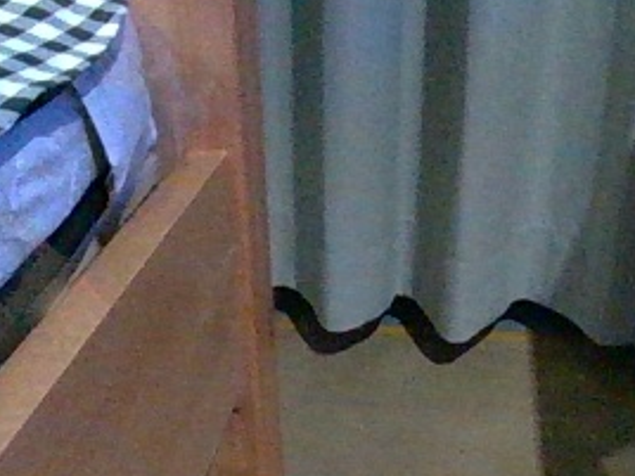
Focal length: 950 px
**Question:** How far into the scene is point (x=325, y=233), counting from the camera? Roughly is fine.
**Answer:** Roughly 40 inches from the viewpoint.

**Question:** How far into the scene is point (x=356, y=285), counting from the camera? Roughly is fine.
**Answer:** Roughly 42 inches from the viewpoint.

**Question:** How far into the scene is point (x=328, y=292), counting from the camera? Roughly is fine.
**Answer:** Roughly 42 inches from the viewpoint.

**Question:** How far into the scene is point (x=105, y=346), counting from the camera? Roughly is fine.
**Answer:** Roughly 15 inches from the viewpoint.

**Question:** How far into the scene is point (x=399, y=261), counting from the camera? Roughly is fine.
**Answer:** Roughly 42 inches from the viewpoint.

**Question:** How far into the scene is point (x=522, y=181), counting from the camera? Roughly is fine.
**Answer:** Roughly 39 inches from the viewpoint.

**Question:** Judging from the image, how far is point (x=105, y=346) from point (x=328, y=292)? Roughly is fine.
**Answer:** Straight line: 27 inches.

